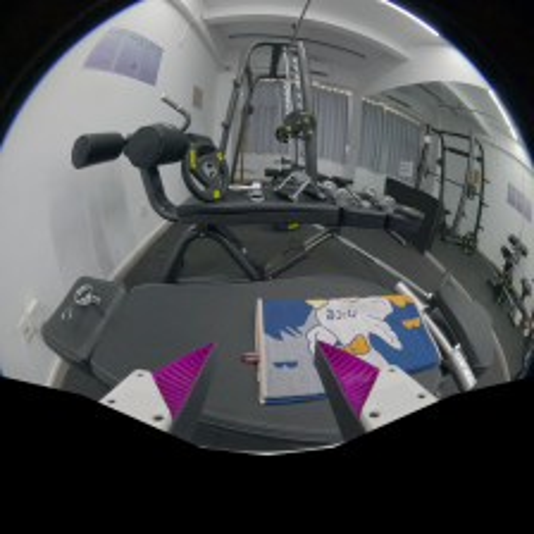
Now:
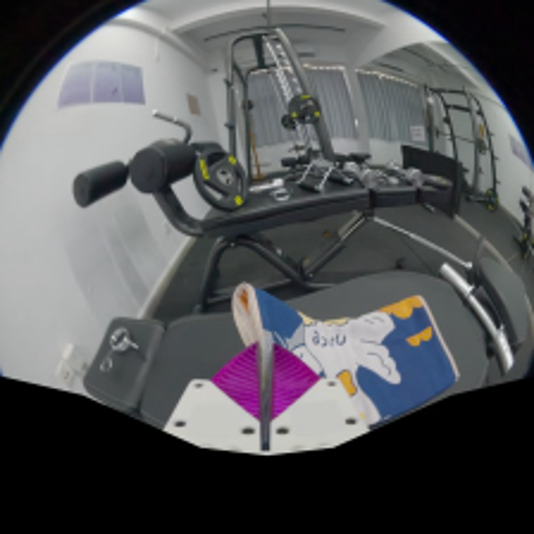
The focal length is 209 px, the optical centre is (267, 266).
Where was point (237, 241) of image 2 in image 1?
[207, 233]
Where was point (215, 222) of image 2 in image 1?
[191, 209]
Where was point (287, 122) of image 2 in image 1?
[280, 134]
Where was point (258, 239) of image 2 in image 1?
[227, 235]
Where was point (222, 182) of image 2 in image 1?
[206, 174]
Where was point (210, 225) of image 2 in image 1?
[186, 211]
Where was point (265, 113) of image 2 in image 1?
[262, 121]
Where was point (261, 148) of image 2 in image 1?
[249, 155]
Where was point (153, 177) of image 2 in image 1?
[148, 153]
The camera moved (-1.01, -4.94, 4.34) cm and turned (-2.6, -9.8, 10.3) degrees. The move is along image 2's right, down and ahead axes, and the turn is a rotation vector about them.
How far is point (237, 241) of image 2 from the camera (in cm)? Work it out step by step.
Same point in image 1: (207, 233)
Lens distortion: small
Corrected for the turn = (207, 233) rotated by (2.6, 9.8, -10.3) degrees = (238, 232)
Shift in y = 232 − 241 = -9 px, too small to triangulate
Depth by eye ≈ 88.3 cm
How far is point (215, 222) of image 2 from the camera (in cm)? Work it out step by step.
Same point in image 1: (191, 209)
Lens distortion: too large to triangulate
Depth by eye ≈ 74.1 cm
